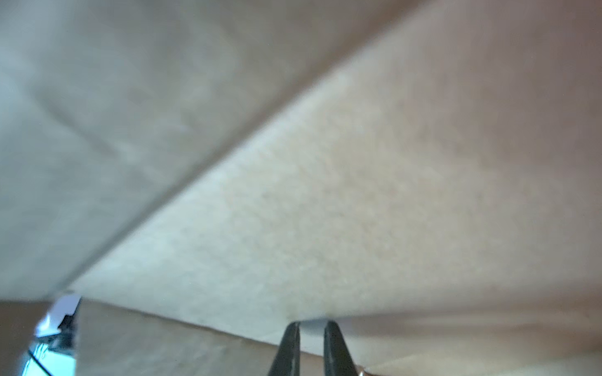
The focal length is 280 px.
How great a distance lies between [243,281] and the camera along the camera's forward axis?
0.291ft

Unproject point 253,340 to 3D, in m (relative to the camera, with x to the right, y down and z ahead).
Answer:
(-0.021, 0.065, 0.129)

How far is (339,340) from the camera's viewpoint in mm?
84

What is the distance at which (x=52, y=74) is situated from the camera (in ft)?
0.131

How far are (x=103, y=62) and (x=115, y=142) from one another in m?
0.011

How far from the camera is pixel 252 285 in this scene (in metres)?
0.090

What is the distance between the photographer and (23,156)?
4.6cm

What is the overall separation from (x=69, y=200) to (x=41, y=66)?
0.073ft

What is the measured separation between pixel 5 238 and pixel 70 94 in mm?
39

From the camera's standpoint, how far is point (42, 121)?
0.043 m

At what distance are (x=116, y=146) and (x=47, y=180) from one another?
0.015m

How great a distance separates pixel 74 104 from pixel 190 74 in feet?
0.059

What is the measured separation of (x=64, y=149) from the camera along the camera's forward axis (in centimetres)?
4.5

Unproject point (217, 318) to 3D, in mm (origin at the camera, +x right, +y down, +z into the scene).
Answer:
(-33, 48, 112)

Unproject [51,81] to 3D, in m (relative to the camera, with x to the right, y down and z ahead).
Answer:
(-0.036, -0.014, 0.040)

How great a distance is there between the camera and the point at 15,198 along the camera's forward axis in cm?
5.0

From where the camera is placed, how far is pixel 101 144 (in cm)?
4.5

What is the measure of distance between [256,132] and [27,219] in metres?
0.048
